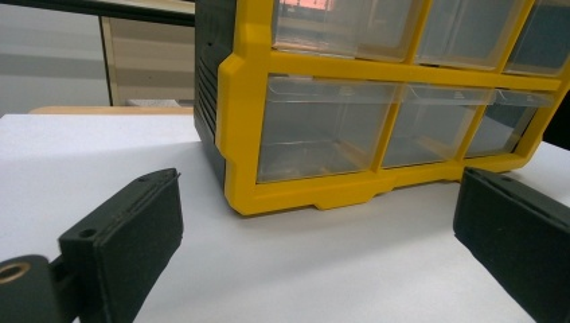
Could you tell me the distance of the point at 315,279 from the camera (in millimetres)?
179

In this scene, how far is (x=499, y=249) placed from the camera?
76mm

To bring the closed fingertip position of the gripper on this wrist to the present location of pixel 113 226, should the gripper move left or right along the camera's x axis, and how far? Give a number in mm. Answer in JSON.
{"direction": "left", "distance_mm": 46}

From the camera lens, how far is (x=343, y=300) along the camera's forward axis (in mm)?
168

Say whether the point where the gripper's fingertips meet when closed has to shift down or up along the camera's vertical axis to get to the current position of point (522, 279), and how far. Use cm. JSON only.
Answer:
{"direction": "down", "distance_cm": 2.1}

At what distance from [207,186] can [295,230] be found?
8.7 centimetres

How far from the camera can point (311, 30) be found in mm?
181

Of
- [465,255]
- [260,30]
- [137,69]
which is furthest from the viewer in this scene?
[137,69]

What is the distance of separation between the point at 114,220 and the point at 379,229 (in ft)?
0.684

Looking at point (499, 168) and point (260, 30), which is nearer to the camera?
point (260, 30)

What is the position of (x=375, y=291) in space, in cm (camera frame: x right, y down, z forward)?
(5.5, 7.9, 17.7)

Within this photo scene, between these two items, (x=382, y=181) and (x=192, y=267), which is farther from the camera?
(x=382, y=181)

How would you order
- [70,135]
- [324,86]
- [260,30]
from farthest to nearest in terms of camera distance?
[70,135]
[324,86]
[260,30]

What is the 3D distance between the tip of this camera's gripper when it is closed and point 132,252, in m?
0.066

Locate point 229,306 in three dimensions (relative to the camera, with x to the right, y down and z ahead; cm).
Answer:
(-3.0, 7.7, 15.4)

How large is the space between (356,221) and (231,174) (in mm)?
111

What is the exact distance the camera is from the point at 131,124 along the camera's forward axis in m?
0.343

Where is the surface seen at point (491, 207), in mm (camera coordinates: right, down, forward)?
(55, 12, 78)

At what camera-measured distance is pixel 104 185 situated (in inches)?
9.15

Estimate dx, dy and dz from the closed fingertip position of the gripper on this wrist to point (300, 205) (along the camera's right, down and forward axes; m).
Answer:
(0.002, 0.027, 0.117)

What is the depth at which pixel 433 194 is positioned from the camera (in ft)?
0.975

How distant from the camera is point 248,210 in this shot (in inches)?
8.29

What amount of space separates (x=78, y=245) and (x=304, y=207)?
0.199 meters

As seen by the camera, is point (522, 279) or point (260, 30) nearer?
point (522, 279)

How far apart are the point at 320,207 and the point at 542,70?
29.0cm

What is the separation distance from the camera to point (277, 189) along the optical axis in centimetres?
22.0

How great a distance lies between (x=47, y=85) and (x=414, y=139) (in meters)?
1.362
